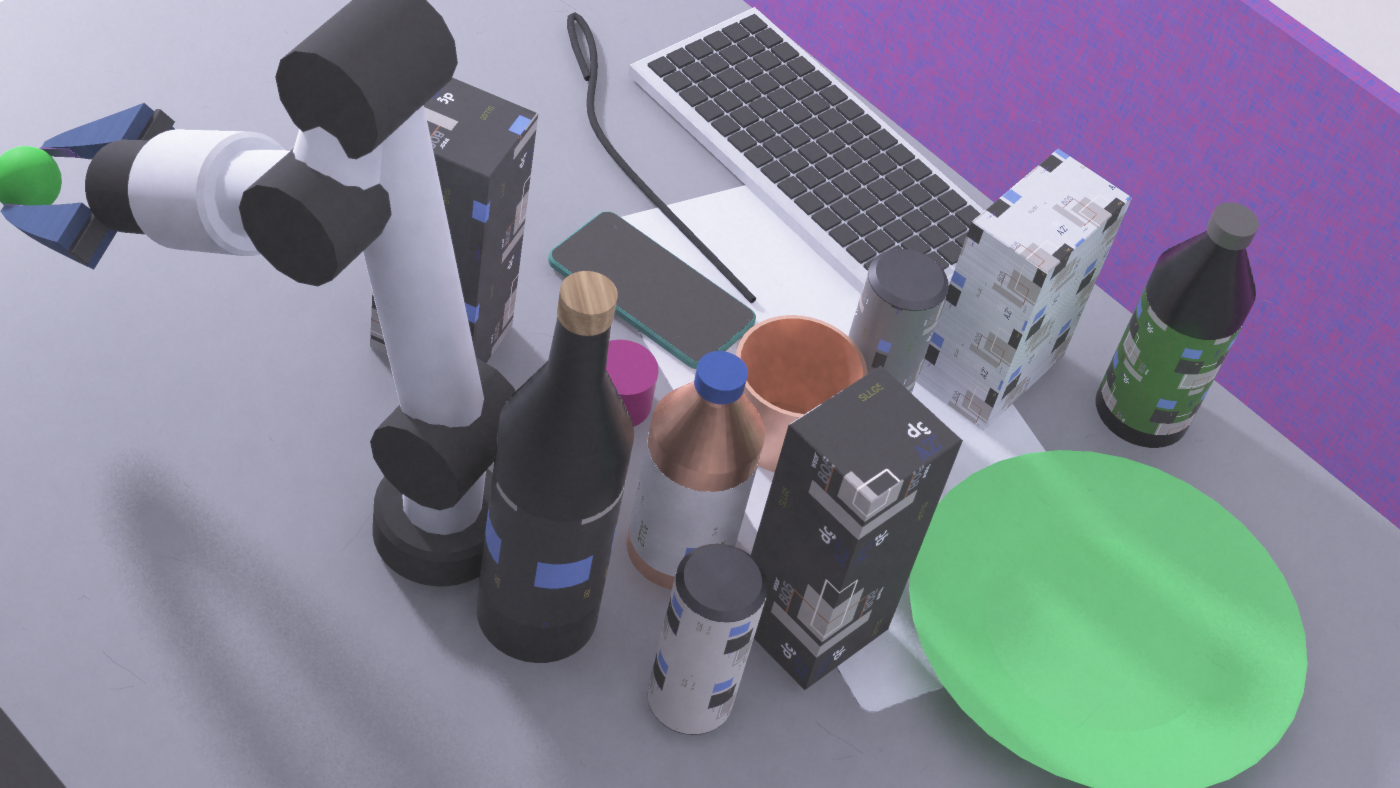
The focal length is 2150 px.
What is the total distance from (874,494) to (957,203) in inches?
18.60

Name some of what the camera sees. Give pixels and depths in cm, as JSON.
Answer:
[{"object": "plate", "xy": [1108, 622], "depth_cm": 139.6}]

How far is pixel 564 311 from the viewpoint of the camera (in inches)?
43.71

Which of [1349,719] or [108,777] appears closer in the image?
[108,777]

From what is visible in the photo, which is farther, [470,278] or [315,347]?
[315,347]

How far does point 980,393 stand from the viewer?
1.468 meters

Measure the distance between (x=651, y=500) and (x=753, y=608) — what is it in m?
0.136

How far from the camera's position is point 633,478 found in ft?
4.658

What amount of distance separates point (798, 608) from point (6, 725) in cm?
70.2

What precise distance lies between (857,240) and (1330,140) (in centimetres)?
39.7

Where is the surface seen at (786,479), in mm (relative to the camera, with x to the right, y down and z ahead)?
(50, 49, 1236)

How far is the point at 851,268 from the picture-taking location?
5.082 feet

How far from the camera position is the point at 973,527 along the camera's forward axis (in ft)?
4.645

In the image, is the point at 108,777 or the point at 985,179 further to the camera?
the point at 985,179

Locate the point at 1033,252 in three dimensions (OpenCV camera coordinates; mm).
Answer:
(213, -90, 1372)

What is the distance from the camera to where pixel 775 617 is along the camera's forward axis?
4.325 ft

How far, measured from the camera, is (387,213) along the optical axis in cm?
114.0

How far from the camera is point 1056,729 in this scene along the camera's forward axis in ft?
4.374
